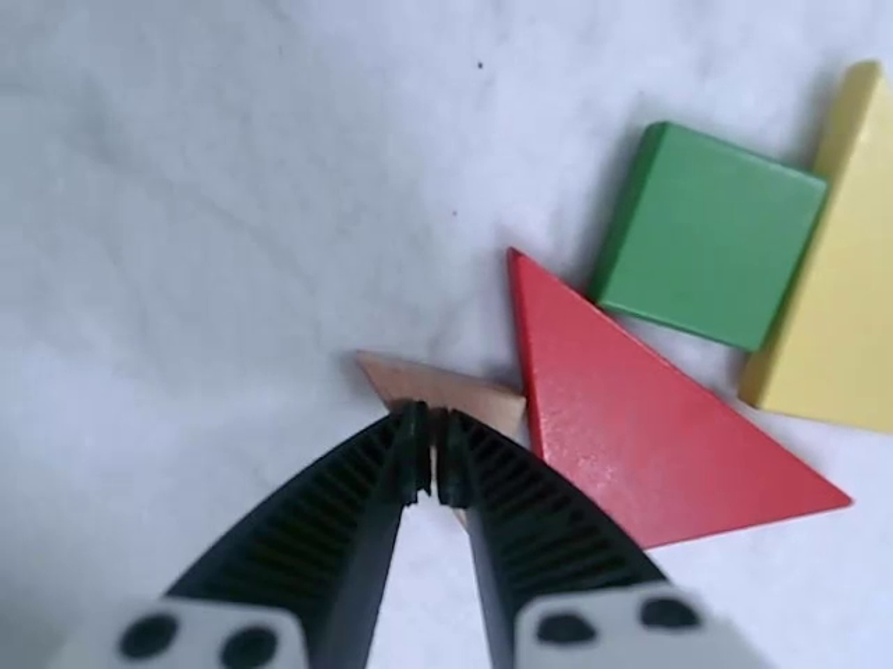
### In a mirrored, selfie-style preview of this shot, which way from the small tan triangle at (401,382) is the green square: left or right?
left

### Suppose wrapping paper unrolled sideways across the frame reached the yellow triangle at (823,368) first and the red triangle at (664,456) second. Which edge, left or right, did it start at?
right

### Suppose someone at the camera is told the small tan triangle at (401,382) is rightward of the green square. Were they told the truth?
no

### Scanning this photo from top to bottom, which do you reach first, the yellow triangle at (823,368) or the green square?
the green square

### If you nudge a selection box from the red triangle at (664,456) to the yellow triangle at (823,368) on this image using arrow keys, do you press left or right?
right

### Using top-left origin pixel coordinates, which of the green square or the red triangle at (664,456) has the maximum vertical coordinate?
the red triangle

